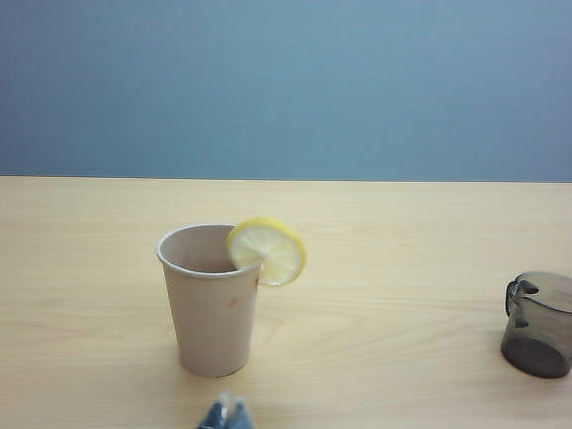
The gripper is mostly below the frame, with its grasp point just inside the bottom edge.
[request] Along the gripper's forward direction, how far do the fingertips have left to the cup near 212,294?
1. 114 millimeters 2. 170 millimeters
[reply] 2. 170 millimeters
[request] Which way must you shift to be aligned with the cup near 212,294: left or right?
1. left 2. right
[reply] 1. left
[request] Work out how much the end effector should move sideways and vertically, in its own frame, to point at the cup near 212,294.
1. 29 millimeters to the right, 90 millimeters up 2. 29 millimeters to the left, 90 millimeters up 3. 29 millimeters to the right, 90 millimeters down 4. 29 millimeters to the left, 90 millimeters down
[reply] 4. 29 millimeters to the left, 90 millimeters down
